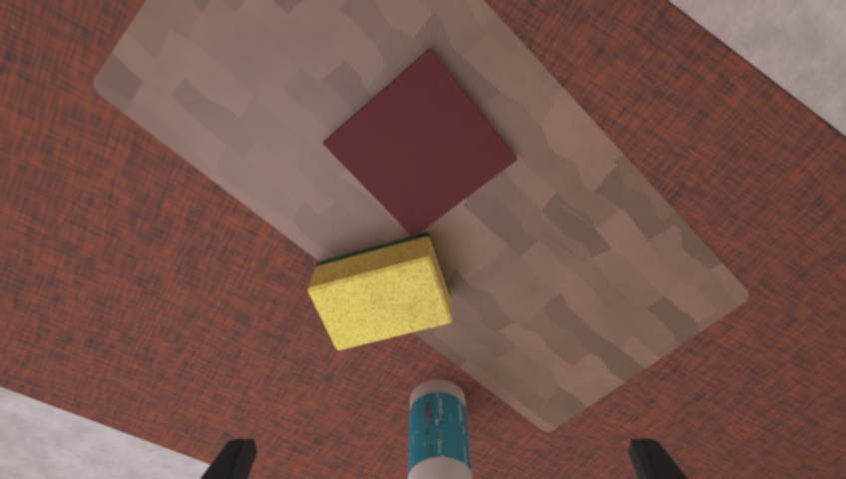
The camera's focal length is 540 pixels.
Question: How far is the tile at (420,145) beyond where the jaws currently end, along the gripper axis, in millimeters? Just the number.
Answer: 253

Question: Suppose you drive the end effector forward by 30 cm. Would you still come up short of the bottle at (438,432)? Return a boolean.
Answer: False

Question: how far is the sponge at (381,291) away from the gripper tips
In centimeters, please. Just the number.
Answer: 24.5

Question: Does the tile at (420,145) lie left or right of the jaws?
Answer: left

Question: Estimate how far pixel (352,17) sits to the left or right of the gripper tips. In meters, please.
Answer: left 0.052

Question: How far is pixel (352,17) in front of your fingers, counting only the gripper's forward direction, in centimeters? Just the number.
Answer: 25.6

